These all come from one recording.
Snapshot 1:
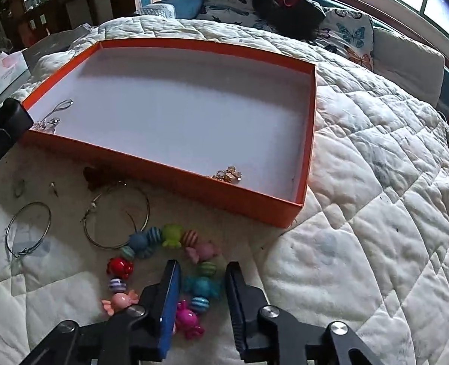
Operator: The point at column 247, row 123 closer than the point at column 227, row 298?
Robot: No.
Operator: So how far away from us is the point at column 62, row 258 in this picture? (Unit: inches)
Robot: The point at column 62, row 258 appears at a camera distance of 4.0 in.
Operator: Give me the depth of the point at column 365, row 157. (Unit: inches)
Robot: Measured from the camera, the point at column 365, row 157 is 6.4 in away.
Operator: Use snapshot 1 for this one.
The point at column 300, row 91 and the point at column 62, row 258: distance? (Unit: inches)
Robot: The distance from the point at column 300, row 91 to the point at column 62, row 258 is 8.9 in.
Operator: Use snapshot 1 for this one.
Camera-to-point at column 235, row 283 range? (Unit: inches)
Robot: Relative to the camera, the point at column 235, row 283 sits at a depth of 3.6 in.
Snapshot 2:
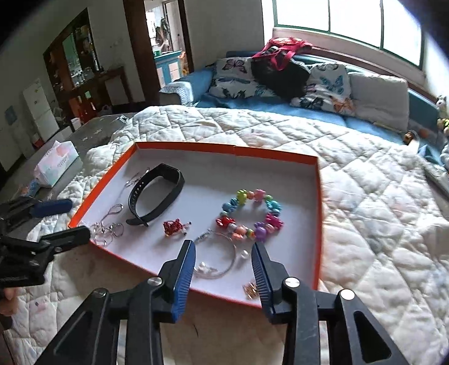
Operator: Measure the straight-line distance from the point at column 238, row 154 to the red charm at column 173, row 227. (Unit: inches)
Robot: The distance from the point at column 238, row 154 to the red charm at column 173, row 227 is 4.5 in.
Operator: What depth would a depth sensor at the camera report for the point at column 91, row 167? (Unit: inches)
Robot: Measured from the camera, the point at column 91, row 167 is 10.6 in away.
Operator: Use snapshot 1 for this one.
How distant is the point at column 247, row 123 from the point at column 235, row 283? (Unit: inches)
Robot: The point at column 235, row 283 and the point at column 247, row 123 sit about 4.5 in from each other.
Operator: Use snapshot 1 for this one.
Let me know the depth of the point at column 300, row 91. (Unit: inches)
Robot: Seen from the camera, the point at column 300, row 91 lies at a depth of 7.7 in.
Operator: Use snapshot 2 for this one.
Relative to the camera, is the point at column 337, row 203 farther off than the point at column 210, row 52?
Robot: No.
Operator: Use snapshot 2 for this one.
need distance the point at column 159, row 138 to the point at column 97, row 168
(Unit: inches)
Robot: The real-world distance between the point at column 159, row 138 and the point at column 97, row 168 is approximately 4.7 in.
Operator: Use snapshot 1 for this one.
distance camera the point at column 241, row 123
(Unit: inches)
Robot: The distance between the lens and the point at column 241, row 123 is 6.5 in.
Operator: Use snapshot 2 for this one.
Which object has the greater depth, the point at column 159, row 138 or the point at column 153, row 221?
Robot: Of the two, the point at column 159, row 138 and the point at column 153, row 221, the farther is the point at column 159, row 138.
